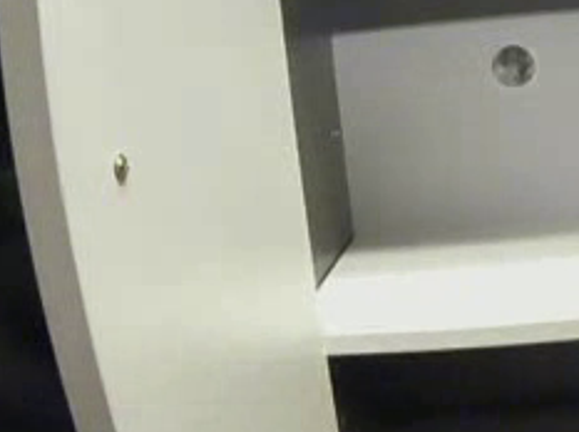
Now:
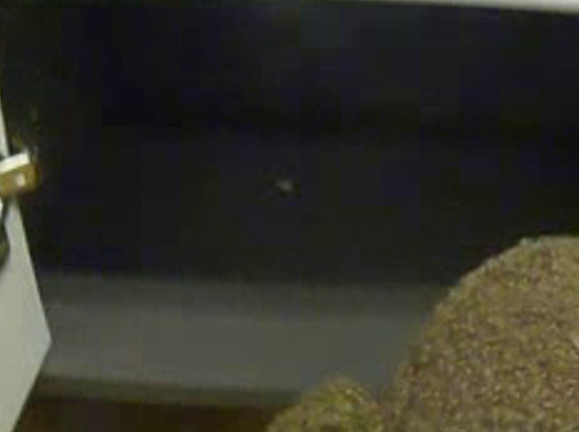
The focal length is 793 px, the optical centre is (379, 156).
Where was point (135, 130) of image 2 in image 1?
[394, 422]
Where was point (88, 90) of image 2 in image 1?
[364, 401]
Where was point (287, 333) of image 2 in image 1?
out of view
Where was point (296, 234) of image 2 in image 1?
out of view
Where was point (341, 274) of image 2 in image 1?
out of view
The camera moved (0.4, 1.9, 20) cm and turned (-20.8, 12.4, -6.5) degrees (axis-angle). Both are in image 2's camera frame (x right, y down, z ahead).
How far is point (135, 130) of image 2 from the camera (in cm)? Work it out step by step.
In image 1: (394, 422)
Lens distortion: too large to triangulate
Estimated depth ≈ 54.0 cm
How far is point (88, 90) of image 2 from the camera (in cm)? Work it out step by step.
In image 1: (364, 401)
Lens distortion: too large to triangulate
Estimated depth ≈ 47.6 cm
